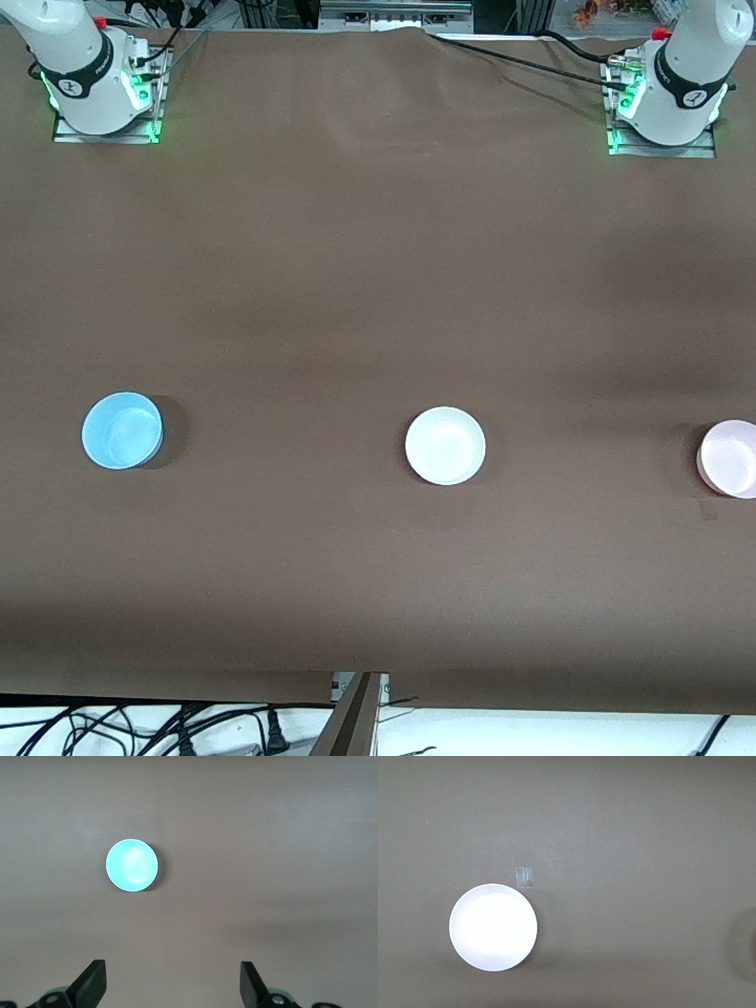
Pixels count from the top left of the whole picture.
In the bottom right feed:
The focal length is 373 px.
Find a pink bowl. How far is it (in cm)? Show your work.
Location: (493, 928)
Edges: (449, 927), (537, 927)
Span in pixels = 537 - 449 = 88 px
Real span ≈ 12.2 cm
Depth = focal length × real span / span in pixels = 373 × 12.2 / 88 = 51.7 cm
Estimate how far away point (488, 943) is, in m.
0.549
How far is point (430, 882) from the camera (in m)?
0.544
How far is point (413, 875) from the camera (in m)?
0.542
